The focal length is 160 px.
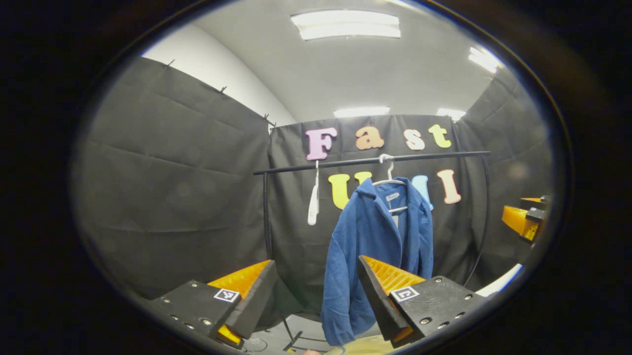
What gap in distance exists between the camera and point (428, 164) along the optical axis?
1.00 m

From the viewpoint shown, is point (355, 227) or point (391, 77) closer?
point (355, 227)

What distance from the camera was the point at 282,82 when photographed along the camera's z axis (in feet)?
7.13

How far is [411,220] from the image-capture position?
0.44 metres

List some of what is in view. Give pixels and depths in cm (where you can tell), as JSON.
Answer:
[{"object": "empty white hanger", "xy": [313, 204]}, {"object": "hamper", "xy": [365, 345]}, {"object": "black rail", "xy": [370, 160], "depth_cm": 50.9}, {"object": "blue corduroy jacket", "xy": [368, 246], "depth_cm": 36.2}]

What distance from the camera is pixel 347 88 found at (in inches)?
90.05

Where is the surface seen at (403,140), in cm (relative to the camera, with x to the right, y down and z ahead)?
(74.4, -36.6, 115.2)

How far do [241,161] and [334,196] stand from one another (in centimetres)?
79.6

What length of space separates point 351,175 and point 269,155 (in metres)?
0.82

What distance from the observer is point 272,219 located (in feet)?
4.18

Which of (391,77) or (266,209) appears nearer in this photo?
(266,209)

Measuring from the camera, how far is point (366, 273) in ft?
0.35

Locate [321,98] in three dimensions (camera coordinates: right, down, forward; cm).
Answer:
(10.4, -173.0, 262.7)

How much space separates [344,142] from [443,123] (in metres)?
1.03

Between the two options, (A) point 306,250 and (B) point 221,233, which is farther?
(A) point 306,250

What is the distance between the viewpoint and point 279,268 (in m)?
1.08

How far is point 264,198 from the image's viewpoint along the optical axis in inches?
24.83

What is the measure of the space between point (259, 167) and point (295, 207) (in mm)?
516
